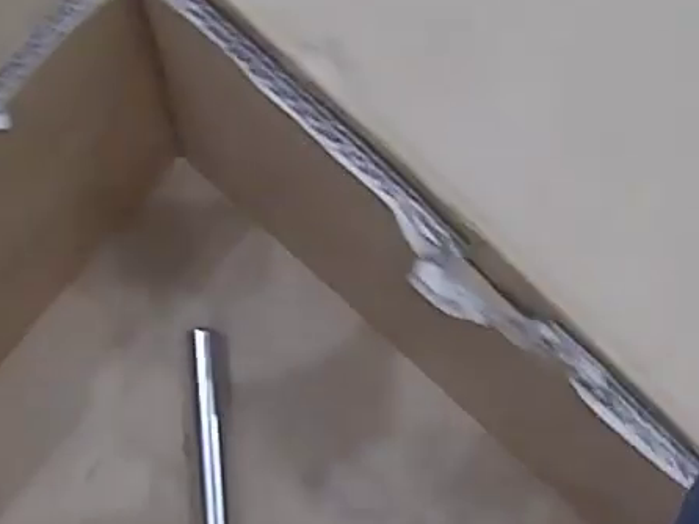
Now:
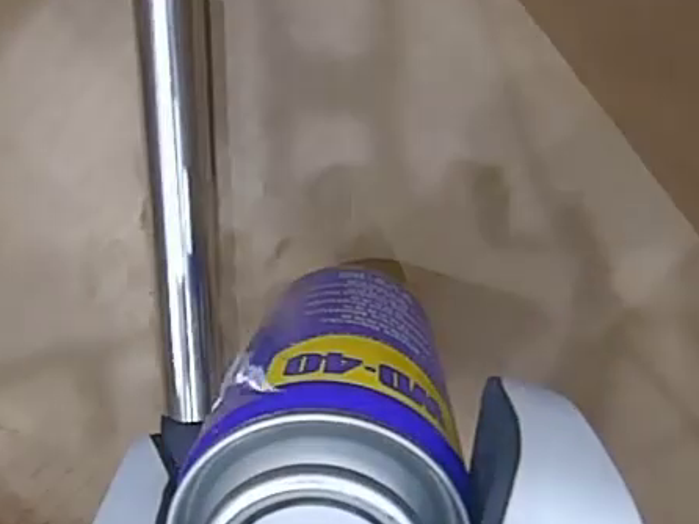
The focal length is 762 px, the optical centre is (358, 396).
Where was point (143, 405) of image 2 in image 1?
out of view
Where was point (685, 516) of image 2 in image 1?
out of view
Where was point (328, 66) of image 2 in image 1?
[285, 361]
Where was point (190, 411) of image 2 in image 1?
out of view
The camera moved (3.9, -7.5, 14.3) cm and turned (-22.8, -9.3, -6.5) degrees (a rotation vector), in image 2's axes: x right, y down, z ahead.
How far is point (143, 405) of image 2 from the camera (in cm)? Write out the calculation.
Same point in image 1: out of view, so can't triangulate
Depth ≈ 22.0 cm
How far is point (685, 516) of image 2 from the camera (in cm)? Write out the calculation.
Same point in image 1: out of view, so can't triangulate
Depth ≈ 22.7 cm
